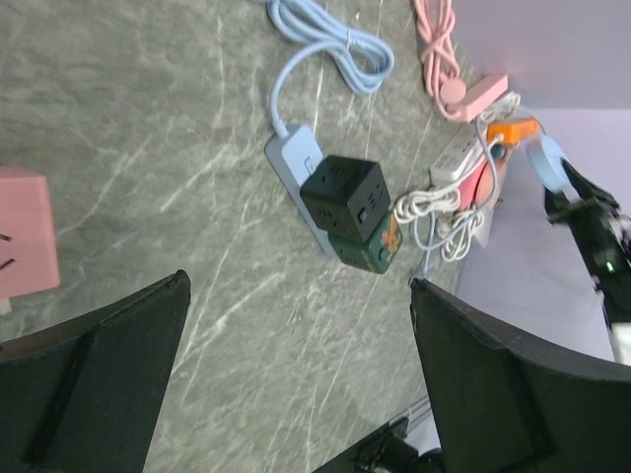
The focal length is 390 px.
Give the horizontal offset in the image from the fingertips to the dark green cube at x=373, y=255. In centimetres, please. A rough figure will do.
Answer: Right: 6 cm.
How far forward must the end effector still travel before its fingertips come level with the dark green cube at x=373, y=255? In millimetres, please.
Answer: Around 161 mm.
